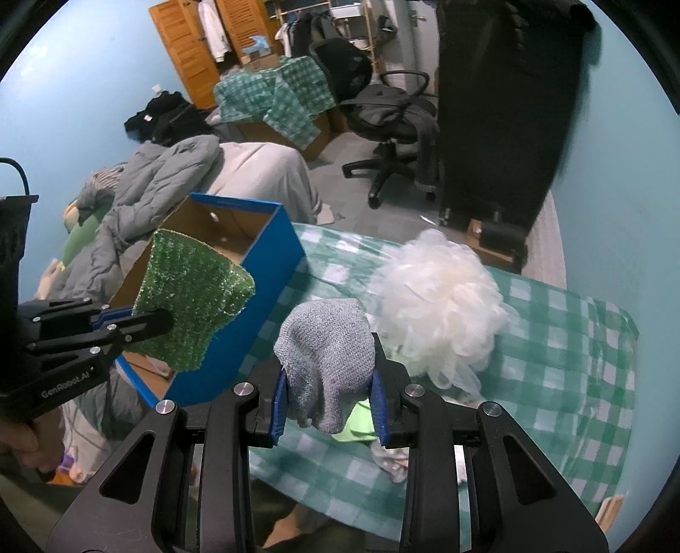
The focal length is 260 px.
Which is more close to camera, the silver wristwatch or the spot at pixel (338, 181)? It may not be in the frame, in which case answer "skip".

skip

